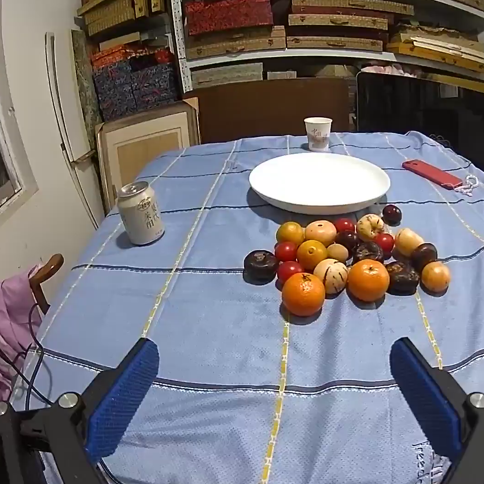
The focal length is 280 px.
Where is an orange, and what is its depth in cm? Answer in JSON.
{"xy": [304, 292], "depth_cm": 28.0}
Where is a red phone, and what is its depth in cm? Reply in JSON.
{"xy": [421, 167], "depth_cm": 57.9}
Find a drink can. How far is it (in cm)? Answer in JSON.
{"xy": [138, 209], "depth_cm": 38.2}
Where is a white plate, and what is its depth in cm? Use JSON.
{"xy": [304, 182], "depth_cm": 53.2}
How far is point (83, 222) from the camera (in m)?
1.371
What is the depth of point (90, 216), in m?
1.439
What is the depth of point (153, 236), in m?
0.419
